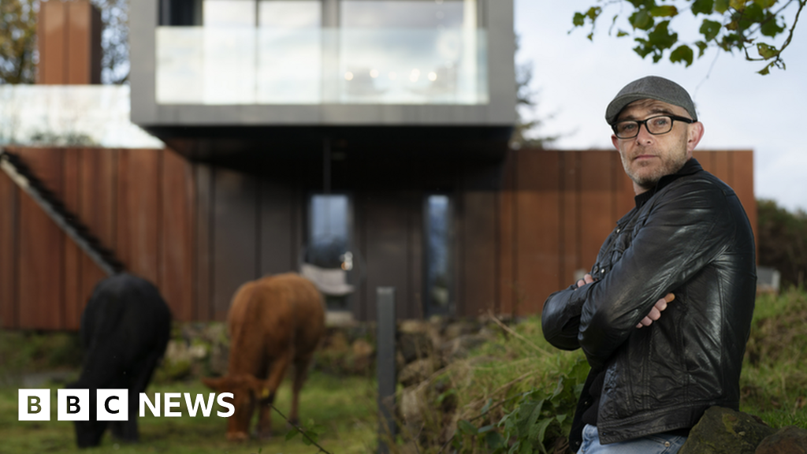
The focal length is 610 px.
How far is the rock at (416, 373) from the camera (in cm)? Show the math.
Edge pixels: (398, 381), (434, 363)
Physical size ≈ 31.9 cm
Size in the image = √((434 − 398)² + (381 − 363)²) = 40 px
Distance from the camera = focal length × physical size ÷ size in the image = 610 × 31.9 ÷ 40 = 486.5 cm
